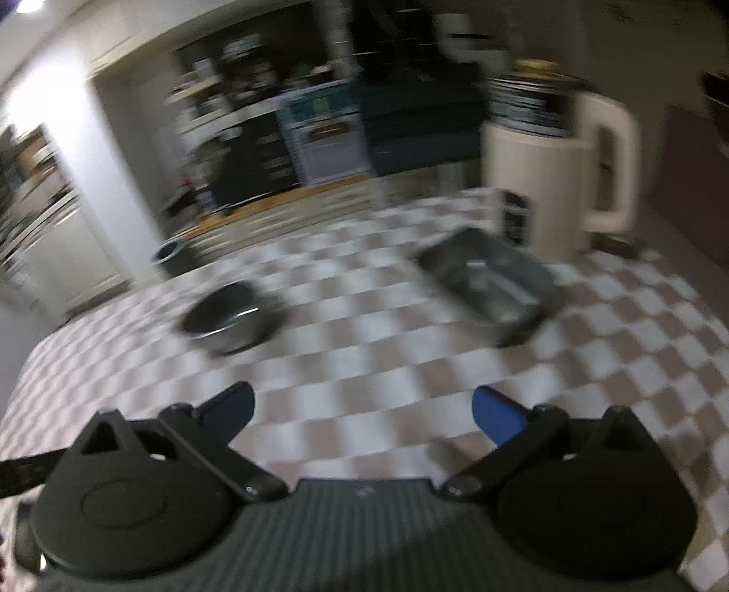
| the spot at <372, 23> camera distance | 1.243 m. |
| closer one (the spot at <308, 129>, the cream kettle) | The cream kettle. |
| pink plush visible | No. |
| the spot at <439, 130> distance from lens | 1.672 m. |
